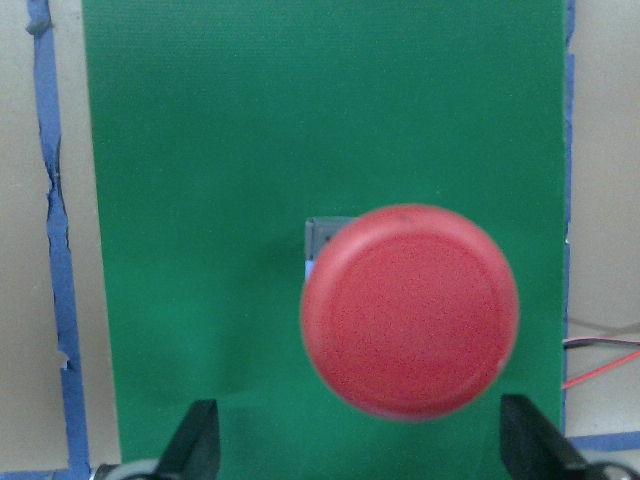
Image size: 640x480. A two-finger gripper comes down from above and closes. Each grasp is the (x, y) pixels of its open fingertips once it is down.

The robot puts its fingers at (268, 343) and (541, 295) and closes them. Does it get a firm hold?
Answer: Yes

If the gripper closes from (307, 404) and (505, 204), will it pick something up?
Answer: Yes

